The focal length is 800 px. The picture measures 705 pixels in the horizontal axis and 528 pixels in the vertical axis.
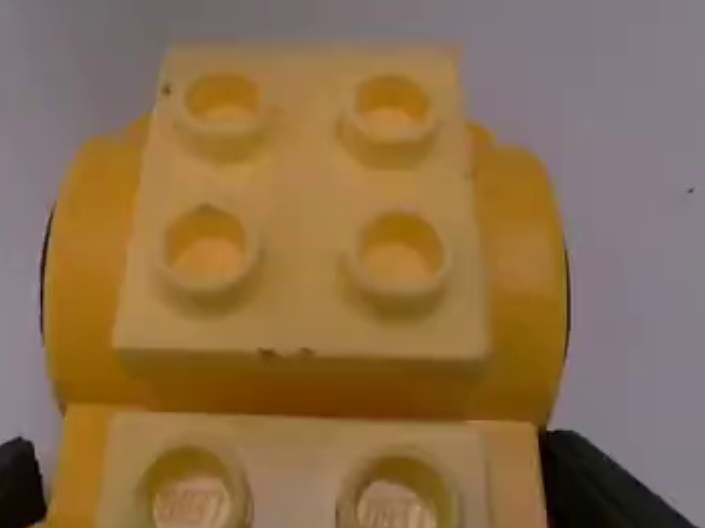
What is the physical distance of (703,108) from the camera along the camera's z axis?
0.137 meters

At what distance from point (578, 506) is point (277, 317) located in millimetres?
36

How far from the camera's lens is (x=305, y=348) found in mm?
64

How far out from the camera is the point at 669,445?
0.111m

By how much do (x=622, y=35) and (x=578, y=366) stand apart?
2.52 inches

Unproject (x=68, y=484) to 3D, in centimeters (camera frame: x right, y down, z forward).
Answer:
(-2.5, 2.0, 7.0)

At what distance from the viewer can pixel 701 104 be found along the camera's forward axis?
0.449 ft

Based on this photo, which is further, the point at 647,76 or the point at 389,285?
the point at 647,76

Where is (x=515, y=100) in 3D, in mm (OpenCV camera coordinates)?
(27, -28, 134)

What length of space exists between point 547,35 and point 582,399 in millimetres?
66

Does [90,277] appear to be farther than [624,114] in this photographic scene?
No

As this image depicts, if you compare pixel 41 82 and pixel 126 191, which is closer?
pixel 126 191

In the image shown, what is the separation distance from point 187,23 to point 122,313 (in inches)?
3.40

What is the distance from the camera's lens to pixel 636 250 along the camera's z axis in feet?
0.405

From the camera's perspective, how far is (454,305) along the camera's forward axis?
0.066m

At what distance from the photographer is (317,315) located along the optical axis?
65mm

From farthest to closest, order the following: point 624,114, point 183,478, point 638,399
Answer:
point 624,114 > point 638,399 > point 183,478

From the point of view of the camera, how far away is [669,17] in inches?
5.73

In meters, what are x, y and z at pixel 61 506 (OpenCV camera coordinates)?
(-0.026, 0.021, 0.070)

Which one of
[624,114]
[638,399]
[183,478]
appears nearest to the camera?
[183,478]

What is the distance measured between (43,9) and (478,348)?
109mm

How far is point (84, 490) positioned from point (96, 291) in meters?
0.018

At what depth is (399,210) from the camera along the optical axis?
0.067m
